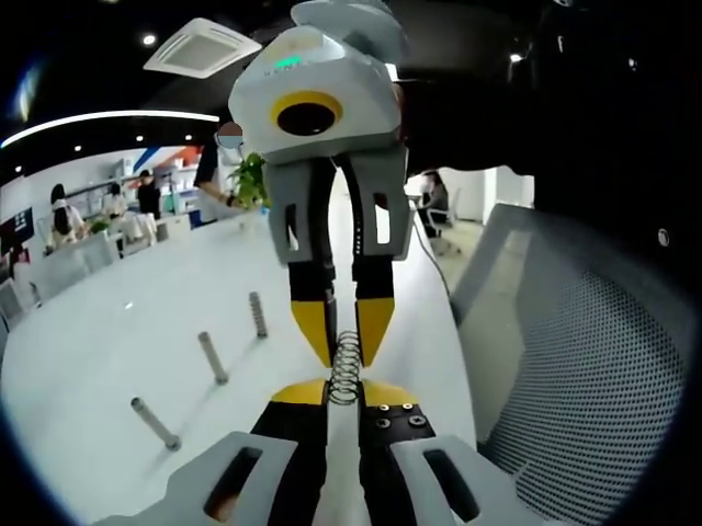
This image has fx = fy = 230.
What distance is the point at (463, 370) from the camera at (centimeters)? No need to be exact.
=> approximately 20 cm
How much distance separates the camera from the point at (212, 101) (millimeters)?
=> approximately 2738 mm
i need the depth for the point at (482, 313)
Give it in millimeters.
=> approximately 264 mm
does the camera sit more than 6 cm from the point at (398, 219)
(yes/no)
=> yes
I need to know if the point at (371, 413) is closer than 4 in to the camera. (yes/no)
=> yes
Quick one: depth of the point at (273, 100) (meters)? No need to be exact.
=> approximately 0.07 m
